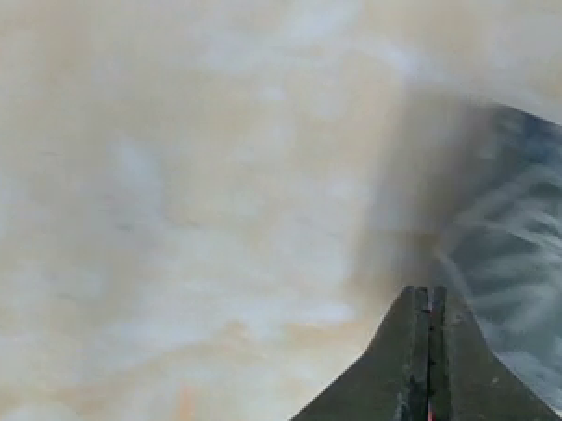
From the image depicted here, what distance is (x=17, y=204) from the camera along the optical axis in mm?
230

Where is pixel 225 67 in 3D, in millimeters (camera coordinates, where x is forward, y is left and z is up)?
(239, 15, 42)

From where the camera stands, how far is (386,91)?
0.814 ft

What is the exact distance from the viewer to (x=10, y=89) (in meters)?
0.229

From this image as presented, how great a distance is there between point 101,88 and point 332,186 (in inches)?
2.79

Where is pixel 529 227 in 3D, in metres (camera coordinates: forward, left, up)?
(0.200, -0.064, -0.004)

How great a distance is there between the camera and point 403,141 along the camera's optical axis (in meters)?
0.249

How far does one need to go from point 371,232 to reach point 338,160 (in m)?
0.025

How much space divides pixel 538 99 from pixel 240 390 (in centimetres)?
13.3

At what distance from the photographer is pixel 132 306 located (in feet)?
0.773

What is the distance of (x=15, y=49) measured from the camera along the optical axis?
22.9cm

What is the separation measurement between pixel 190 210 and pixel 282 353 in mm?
50

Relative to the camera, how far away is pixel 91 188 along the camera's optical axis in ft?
0.766

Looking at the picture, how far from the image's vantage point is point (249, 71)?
0.241 metres

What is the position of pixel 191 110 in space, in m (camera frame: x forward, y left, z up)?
(0.238, 0.024, 0.029)

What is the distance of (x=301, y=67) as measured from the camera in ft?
0.798

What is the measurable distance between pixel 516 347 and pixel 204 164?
0.102 meters

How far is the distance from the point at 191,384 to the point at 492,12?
149 mm
